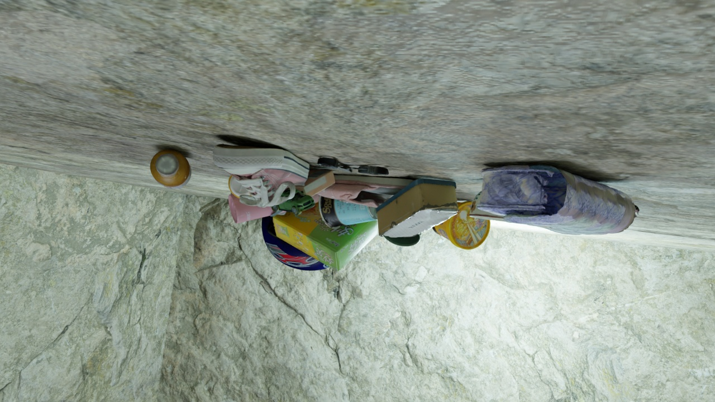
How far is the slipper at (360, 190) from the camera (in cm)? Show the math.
Edge pixels: (318, 194), (413, 179)
Real size parallel to the image plane ≈ 19.1 cm
Size in the image = √((413 - 318)² + (194 - 179)²) = 96 px
Focal length ≈ 510 px
Depth = focal length · real size / size in the image = 510 · 19.1 / 96 = 101.5 cm
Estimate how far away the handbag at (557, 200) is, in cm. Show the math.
Edge pixels: (482, 183), (635, 215)
Real size parallel to the image plane ≈ 20.6 cm
Size in the image = √((635 - 482)² + (215 - 183)²) = 156 px
Depth = focal length · real size / size in the image = 510 · 20.6 / 156 = 67.3 cm
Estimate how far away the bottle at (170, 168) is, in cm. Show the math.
Edge pixels: (150, 169), (190, 169)
Real size parallel to the image plane ≈ 7.6 cm
Size in the image = 190 - 150 = 40 px
Depth = focal length · real size / size in the image = 510 · 7.6 / 40 = 96.9 cm
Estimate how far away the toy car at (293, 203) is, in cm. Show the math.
Edge pixels: (274, 215), (306, 194)
Real size parallel to the image plane ≈ 6.5 cm
Size in the image = √((306 - 274)² + (215 - 194)²) = 38 px
Depth = focal length · real size / size in the image = 510 · 6.5 / 38 = 87.2 cm
